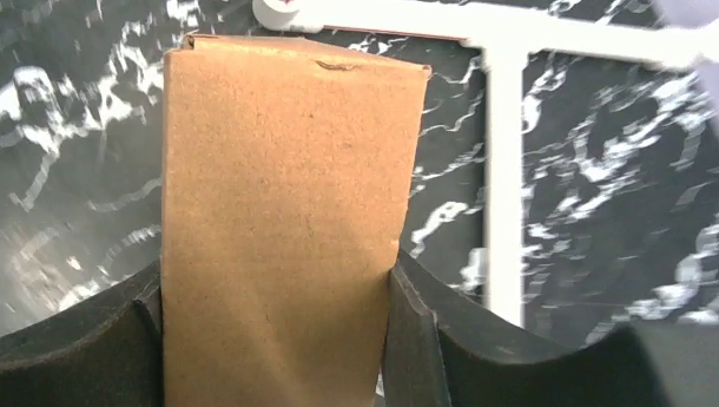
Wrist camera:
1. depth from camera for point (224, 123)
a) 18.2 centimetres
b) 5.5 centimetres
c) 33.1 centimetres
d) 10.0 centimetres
d
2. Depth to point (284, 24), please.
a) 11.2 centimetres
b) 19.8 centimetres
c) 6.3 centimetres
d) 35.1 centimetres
d
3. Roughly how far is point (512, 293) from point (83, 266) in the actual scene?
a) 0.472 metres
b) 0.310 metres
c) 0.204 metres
b
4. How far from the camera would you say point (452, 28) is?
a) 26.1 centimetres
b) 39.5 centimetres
b
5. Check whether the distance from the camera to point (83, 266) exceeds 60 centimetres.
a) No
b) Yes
a
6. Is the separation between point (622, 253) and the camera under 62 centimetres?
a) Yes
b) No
a
